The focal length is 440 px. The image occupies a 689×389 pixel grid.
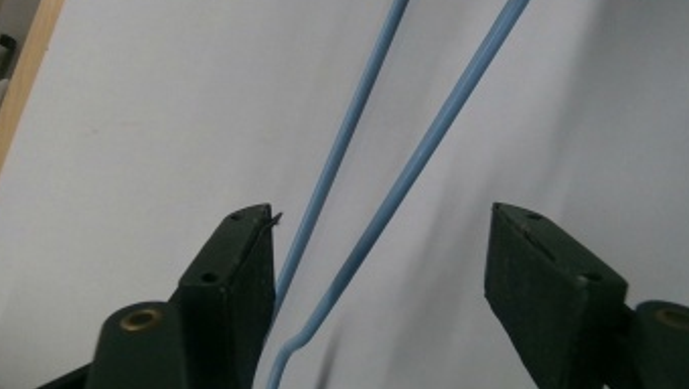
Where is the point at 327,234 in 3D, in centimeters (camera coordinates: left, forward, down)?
(0.7, 16.9, 1.5)

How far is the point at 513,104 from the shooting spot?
147 millimetres

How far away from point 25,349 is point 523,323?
0.28 m

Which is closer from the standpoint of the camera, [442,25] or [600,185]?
[600,185]

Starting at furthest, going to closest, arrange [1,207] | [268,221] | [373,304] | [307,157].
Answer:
[1,207] → [307,157] → [373,304] → [268,221]

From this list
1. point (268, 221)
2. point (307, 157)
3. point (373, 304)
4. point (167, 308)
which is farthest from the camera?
point (307, 157)

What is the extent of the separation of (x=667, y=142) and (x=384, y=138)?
87 millimetres

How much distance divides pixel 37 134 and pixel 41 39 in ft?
0.40

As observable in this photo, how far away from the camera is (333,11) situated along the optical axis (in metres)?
0.19

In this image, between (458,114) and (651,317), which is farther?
(458,114)

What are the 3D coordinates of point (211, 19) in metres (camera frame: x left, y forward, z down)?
(0.070, 0.231, -0.092)

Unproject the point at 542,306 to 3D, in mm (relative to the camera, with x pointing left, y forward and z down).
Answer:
(-36, 80, 21)

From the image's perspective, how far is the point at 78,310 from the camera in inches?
9.05

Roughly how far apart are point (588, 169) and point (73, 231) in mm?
258

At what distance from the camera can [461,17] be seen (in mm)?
164

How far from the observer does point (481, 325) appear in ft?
0.45

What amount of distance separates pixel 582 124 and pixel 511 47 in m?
0.04

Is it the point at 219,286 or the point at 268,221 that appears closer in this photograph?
the point at 219,286

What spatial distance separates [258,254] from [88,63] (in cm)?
26.3

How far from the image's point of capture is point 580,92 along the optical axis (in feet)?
0.45

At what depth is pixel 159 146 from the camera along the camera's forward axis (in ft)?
0.75

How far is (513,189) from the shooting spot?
5.55 inches

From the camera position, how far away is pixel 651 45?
132 millimetres
